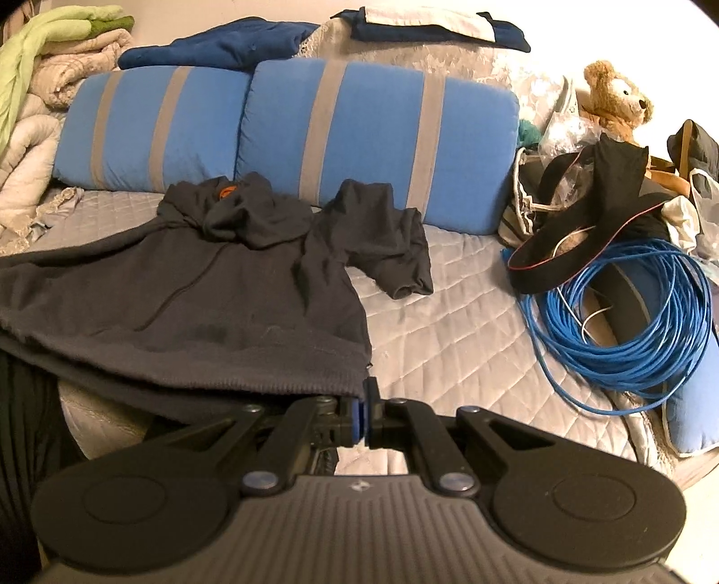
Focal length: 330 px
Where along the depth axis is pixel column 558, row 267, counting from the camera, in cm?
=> 46.8 cm
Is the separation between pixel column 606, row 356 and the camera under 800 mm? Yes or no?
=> yes
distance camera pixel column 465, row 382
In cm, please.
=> 36.1 cm
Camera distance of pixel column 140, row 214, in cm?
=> 60.5 cm
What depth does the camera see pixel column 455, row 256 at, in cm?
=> 58.8 cm
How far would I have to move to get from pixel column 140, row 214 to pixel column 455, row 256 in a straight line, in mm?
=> 661 mm
